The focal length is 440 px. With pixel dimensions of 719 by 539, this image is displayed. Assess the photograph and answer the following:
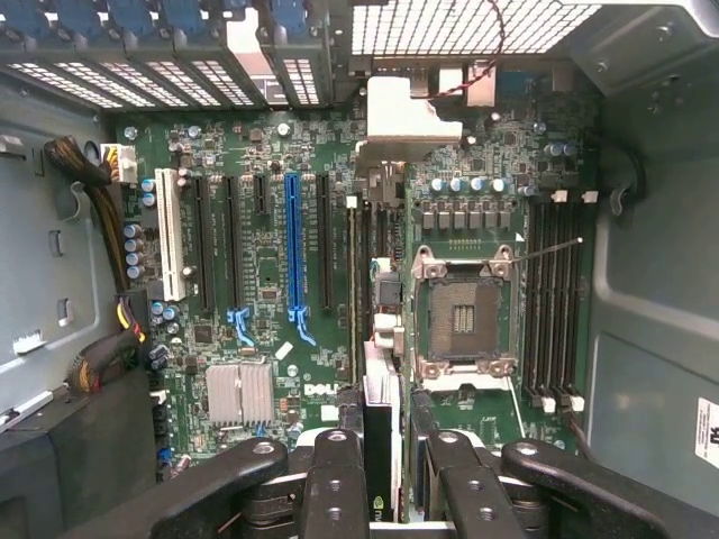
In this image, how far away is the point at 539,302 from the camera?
1.018 feet

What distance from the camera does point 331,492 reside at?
0.269 feet

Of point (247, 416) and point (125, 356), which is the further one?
point (247, 416)

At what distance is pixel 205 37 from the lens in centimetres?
18.1

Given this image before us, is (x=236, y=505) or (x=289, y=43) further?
(x=289, y=43)

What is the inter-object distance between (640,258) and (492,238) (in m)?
0.089

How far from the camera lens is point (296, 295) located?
29.8 centimetres

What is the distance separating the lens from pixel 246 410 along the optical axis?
1.007ft

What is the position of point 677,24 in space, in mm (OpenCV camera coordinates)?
(126, -99, 172)

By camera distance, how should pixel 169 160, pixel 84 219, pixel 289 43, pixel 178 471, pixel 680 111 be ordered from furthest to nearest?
pixel 178 471 → pixel 169 160 → pixel 84 219 → pixel 680 111 → pixel 289 43

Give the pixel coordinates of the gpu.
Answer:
[380,450]

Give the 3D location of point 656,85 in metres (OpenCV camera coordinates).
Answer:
(0.150, -0.095, 0.219)

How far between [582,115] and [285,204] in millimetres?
207

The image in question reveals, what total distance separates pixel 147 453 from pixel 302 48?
0.847 ft

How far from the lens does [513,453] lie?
100 mm

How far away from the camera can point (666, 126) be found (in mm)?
239

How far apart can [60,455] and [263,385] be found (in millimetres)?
127

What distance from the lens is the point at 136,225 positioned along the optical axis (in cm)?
29.3
